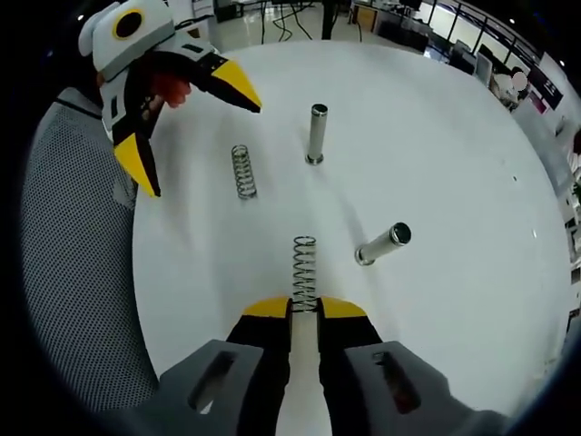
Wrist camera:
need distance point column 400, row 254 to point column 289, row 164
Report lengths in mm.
Estimated: 125 millimetres.
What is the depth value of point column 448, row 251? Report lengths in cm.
Somewhere near 13.8 centimetres.
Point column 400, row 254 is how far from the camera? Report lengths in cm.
The depth is 13.9 centimetres.
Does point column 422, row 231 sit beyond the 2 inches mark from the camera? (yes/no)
yes
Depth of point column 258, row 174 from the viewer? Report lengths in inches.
Somewhere near 6.6 inches.
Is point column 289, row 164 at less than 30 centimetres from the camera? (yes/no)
yes
